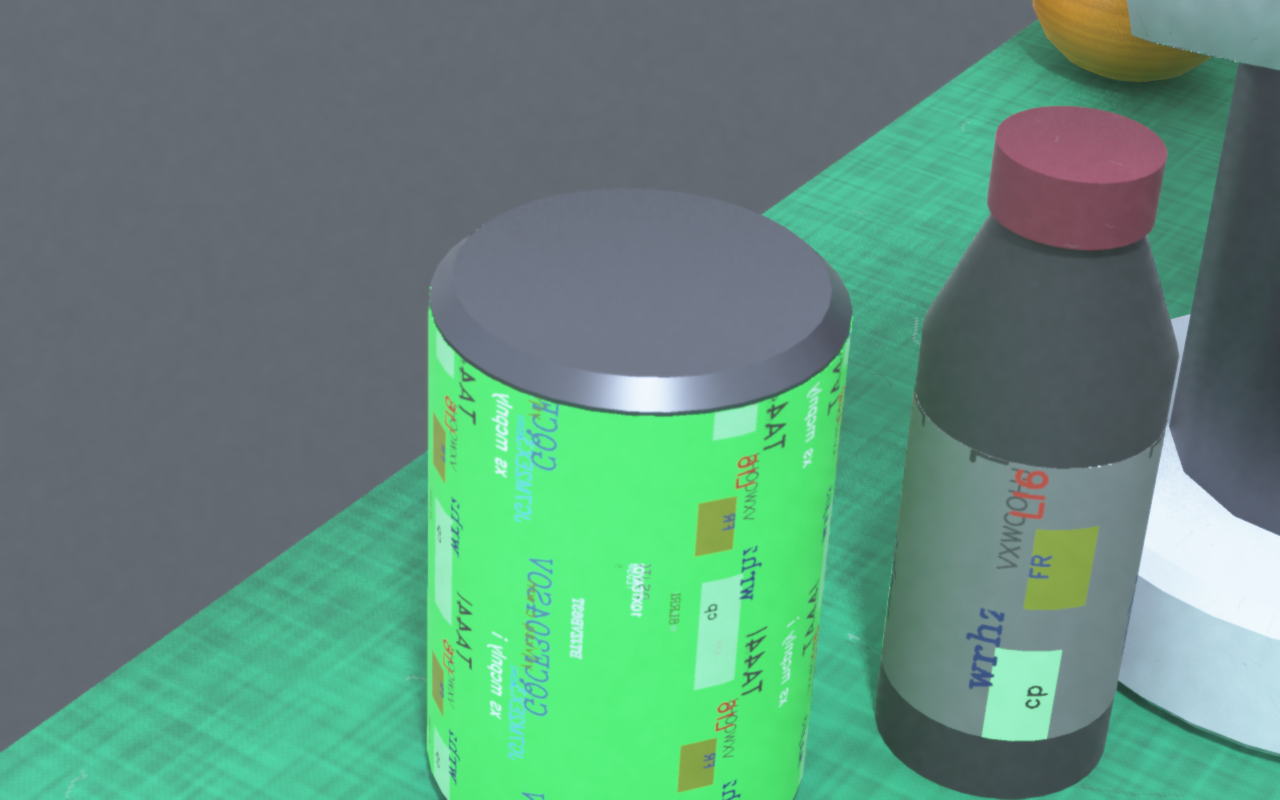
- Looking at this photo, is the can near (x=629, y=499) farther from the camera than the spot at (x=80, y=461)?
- No.
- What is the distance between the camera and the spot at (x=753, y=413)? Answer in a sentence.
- The depth is 1.4 feet.
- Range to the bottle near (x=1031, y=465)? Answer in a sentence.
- The camera is 1.5 feet from the bottle near (x=1031, y=465).
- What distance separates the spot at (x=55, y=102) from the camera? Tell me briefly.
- Around 8.4 feet.
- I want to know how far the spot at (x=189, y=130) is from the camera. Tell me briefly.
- Close to 8.3 feet.
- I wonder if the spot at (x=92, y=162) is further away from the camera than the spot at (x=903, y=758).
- Yes.
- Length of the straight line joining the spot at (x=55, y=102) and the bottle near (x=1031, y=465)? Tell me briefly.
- Just about 7.3 feet.
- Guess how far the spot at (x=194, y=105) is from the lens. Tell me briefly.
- Around 8.4 feet.
